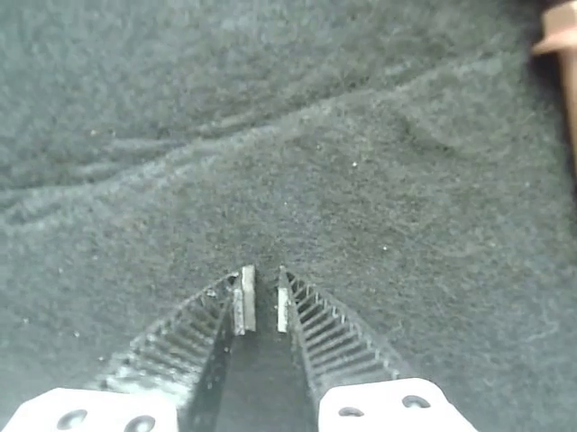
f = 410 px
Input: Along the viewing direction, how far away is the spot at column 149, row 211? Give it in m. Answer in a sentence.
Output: The depth of the spot at column 149, row 211 is 0.138 meters.
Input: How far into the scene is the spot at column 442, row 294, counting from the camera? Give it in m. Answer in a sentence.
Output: The spot at column 442, row 294 sits 0.142 meters from the camera.
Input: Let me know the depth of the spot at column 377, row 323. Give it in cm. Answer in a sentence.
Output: Along the camera's viewing axis, the spot at column 377, row 323 is 14.3 centimeters out.
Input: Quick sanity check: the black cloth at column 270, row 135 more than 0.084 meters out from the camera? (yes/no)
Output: Yes.
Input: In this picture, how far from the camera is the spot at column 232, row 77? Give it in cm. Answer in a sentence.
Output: The spot at column 232, row 77 is at a depth of 13.3 centimeters.
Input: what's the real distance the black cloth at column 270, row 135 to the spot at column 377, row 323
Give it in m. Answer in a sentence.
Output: The straight-line distance between the black cloth at column 270, row 135 and the spot at column 377, row 323 is 0.075 meters.
